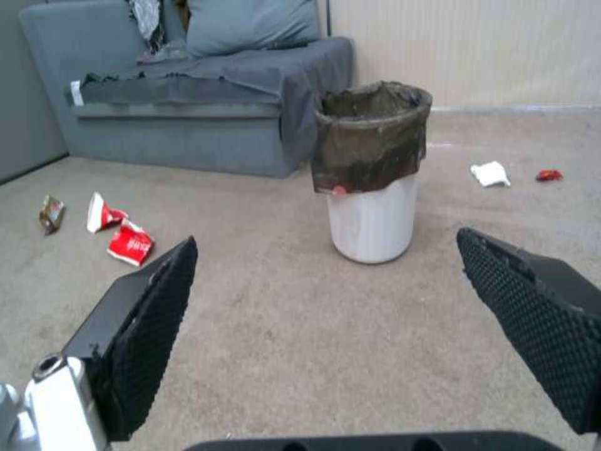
The real width of the bin is roughly 22cm.
A string stretched from the tissue to the bin would measure 53cm.
The image puts the red-and-white packets at a depth of 84cm.
